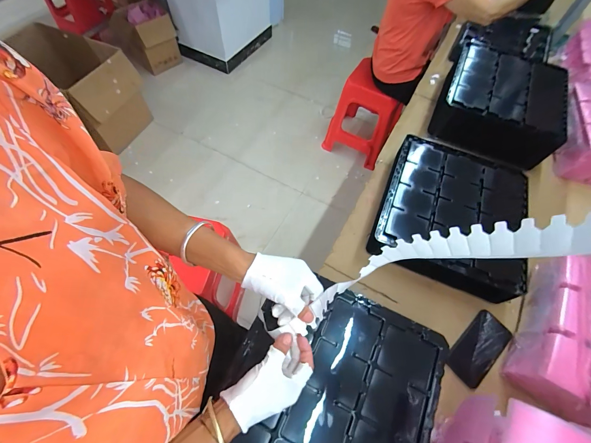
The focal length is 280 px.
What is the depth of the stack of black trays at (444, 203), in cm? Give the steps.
Endpoints: (371, 231), (527, 284)
Real size ≈ 43.7 cm
Size in the image = √((527 - 371)² + (284 - 231)²) = 165 px
Distance = focal length × real size / size in the image = 280 × 43.7 / 165 = 74.2 cm
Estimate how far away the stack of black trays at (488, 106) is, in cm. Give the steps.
Endpoints: (438, 96), (566, 140)
Real size ≈ 45.3 cm
Size in the image = √((566 - 438)² + (140 - 96)²) = 135 px
Distance = focal length × real size / size in the image = 280 × 45.3 / 135 = 94.0 cm
